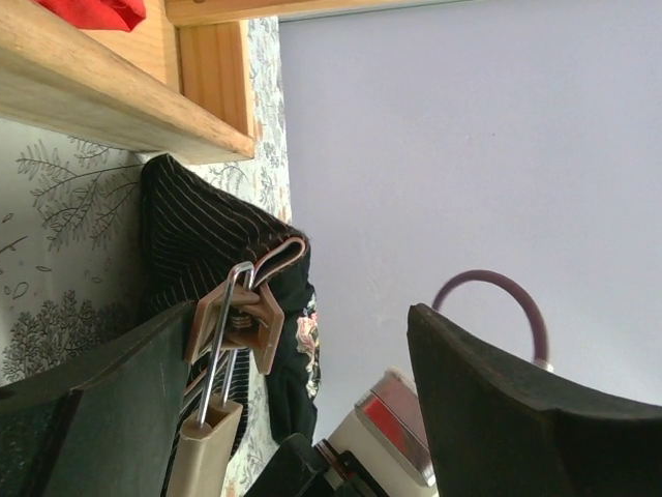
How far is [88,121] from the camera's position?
0.177 m

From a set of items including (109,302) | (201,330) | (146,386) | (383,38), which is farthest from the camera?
(383,38)

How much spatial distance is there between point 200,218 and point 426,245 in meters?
0.676

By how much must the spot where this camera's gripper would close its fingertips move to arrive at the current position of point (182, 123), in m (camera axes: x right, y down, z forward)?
(-0.059, -0.079, 0.054)

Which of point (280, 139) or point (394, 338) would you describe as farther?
point (394, 338)

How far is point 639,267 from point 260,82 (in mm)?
760

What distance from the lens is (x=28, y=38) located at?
107mm

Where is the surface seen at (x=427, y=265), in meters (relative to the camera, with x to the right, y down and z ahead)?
(0.185, 0.033, 0.869)

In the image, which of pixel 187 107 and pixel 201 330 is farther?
pixel 187 107

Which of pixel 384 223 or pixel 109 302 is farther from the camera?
pixel 384 223

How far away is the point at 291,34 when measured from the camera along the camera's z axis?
0.823 meters

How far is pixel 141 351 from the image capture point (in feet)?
0.319

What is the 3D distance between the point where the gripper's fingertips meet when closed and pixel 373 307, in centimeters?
74.5

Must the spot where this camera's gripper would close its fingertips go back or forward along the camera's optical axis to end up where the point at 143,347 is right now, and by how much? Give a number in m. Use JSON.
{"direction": "back", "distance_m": 0.050}

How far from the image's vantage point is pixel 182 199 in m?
0.242

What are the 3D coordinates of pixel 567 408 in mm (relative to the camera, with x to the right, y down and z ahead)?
(34, 23, 65)

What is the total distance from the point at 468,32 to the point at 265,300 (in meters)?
0.812

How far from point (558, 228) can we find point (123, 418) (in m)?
0.894

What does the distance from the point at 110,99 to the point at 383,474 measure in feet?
0.629

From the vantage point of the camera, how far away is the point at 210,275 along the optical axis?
23.3 centimetres

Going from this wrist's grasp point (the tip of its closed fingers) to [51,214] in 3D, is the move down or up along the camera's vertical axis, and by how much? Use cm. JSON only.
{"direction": "up", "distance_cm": 3.5}

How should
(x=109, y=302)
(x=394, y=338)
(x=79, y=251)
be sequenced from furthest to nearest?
(x=394, y=338), (x=109, y=302), (x=79, y=251)

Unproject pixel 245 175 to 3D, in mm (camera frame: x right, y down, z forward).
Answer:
(-100, -85, 514)

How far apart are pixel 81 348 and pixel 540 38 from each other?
2.916 ft

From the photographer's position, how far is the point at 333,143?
2.774 feet

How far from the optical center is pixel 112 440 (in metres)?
0.083

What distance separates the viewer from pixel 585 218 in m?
0.844
